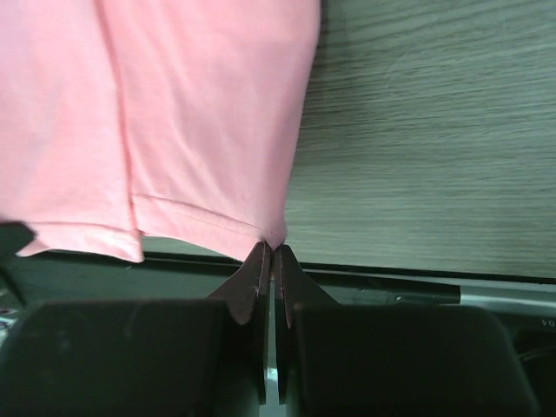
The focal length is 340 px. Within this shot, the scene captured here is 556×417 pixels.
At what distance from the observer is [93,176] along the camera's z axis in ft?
0.701

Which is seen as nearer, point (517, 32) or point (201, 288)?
point (517, 32)

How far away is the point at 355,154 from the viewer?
0.566 feet

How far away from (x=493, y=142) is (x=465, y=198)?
0.030 m

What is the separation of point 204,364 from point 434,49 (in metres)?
0.149

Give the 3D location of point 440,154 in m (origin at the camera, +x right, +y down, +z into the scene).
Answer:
(0.076, -0.025, 0.159)

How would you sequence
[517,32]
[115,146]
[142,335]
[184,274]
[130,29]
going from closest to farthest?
[142,335]
[517,32]
[130,29]
[115,146]
[184,274]

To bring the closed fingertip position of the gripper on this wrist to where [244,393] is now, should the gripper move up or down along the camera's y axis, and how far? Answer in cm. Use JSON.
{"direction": "down", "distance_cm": 1.7}

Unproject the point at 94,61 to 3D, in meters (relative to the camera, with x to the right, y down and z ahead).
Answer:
(-0.102, -0.081, 0.186)

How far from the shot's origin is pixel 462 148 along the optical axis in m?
0.154

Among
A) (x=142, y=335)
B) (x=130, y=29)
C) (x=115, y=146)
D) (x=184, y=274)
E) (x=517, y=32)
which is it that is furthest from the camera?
(x=184, y=274)

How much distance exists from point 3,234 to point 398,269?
0.807ft

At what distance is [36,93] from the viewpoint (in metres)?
0.208

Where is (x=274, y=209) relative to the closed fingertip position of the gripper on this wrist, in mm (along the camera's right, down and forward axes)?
(1, -17, 9)

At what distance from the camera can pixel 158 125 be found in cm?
18.9

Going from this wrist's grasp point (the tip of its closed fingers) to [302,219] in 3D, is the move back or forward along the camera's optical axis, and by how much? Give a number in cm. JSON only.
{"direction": "forward", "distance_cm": 5.7}

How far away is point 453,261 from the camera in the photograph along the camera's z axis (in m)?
0.188

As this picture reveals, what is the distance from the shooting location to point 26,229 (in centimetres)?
21.9

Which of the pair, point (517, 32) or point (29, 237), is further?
point (29, 237)

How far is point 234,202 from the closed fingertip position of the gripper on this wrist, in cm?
3.9

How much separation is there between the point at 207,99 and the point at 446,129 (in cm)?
11.4

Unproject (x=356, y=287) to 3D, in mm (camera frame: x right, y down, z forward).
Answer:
(50, 51, 219)

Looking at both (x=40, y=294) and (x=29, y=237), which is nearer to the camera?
(x=29, y=237)

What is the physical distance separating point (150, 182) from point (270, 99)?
94 mm

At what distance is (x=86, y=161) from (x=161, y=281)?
117mm

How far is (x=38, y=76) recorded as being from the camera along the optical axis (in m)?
0.203

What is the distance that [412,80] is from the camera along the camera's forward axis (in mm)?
146
